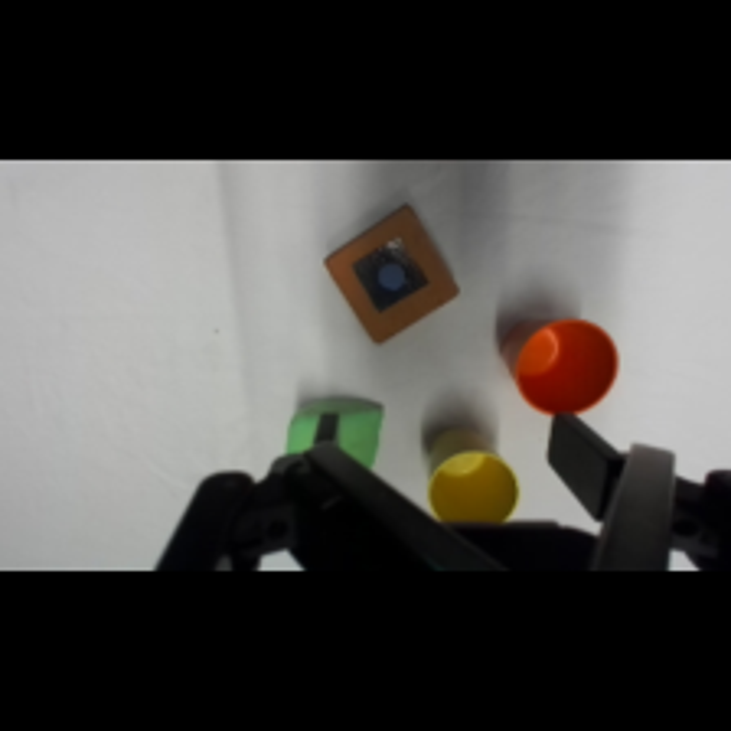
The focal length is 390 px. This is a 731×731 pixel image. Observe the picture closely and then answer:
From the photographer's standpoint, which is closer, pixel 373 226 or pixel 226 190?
pixel 373 226

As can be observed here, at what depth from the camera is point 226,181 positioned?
0.370 meters

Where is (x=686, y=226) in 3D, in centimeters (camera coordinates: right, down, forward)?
(29.4, -13.3, 36.3)

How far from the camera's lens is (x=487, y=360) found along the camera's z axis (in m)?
0.401

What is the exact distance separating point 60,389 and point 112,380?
0.202 feet

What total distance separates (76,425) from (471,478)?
43.7cm

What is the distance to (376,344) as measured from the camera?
36.8 cm

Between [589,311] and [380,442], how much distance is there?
24.7 cm

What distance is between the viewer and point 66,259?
0.394 meters

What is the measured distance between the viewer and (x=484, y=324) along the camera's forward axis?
392 mm

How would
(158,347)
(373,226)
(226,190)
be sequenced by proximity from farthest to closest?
(158,347) > (226,190) > (373,226)

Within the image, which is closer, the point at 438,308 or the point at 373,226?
the point at 373,226

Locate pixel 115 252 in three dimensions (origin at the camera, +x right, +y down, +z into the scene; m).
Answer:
(-0.249, -0.117, 0.391)

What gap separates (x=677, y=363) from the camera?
39.3 centimetres

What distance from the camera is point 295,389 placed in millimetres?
417

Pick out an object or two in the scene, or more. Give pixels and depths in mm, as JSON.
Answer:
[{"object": "diamond", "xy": [389, 272], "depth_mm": 349}]

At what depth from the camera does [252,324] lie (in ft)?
1.319

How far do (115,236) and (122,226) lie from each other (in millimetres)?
12
